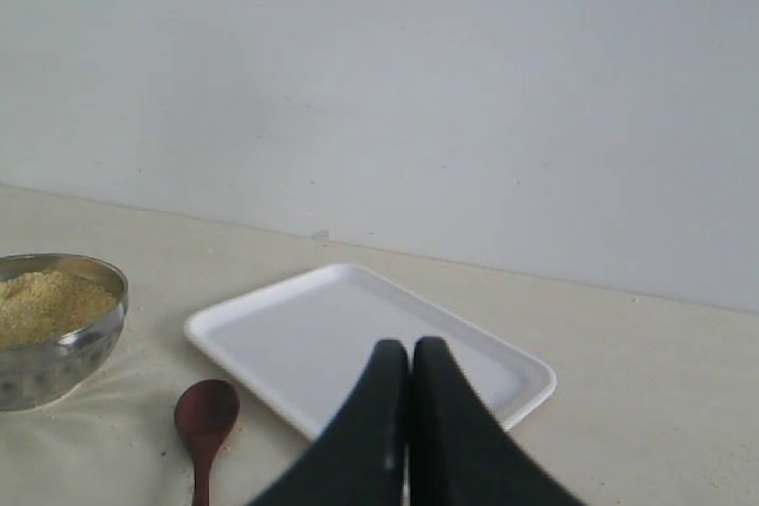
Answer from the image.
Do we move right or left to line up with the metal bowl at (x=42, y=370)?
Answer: Left, no doubt.
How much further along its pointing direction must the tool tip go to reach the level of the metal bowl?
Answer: Around 23.8 cm to go.
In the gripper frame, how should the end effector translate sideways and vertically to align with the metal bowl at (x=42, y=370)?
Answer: Move 22.3 cm left and 15.6 cm down.
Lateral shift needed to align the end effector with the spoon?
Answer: Best guess: 13.5 cm left.
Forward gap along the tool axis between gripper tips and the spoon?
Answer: 26.0 cm in the pointing direction.
